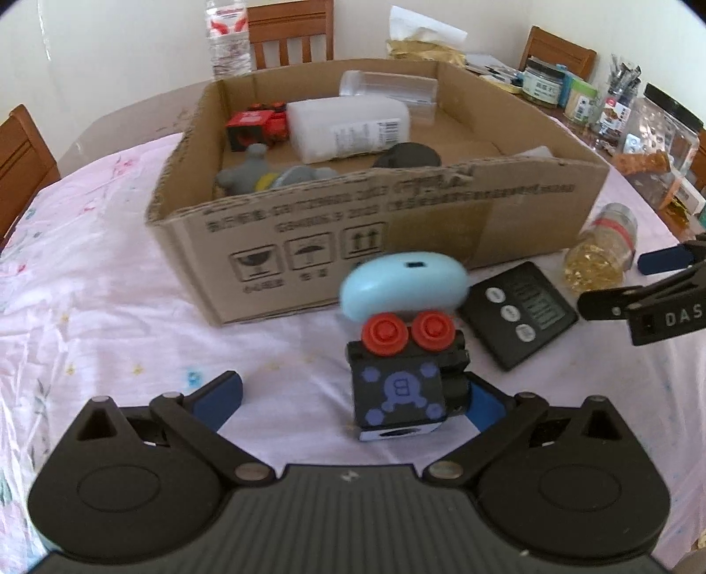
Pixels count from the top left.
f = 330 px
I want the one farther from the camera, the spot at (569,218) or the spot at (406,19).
The more distant is the spot at (406,19).
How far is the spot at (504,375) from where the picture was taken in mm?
Roughly 151 millimeters from the viewpoint.
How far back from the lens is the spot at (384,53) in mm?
Approximately 1048 millimeters.
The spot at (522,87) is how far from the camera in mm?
That's 457 millimeters.
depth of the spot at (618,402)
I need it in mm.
I'd say 136 millimeters.
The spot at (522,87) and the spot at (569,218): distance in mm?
Just about 481 millimeters.
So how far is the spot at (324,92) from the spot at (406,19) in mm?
I'd say 269 millimeters.
